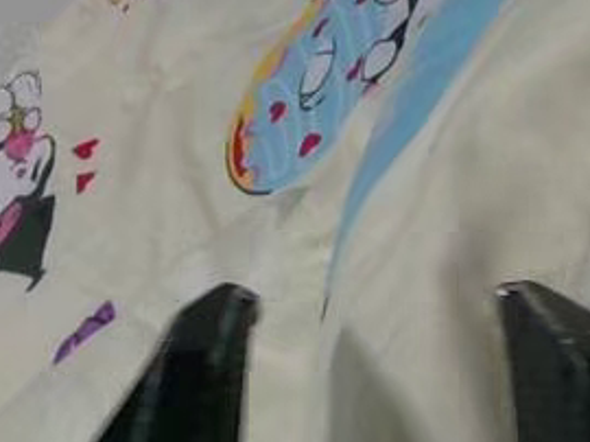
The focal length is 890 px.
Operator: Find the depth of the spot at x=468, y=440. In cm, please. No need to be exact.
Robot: 12 centimetres.
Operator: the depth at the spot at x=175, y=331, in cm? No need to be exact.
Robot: 10 centimetres.
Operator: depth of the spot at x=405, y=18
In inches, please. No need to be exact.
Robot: 18 inches.
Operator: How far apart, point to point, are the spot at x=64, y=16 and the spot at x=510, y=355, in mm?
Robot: 771 millimetres.
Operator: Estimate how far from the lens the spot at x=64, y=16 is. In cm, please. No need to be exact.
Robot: 82 centimetres.
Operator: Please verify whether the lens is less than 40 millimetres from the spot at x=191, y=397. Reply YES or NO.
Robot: NO.
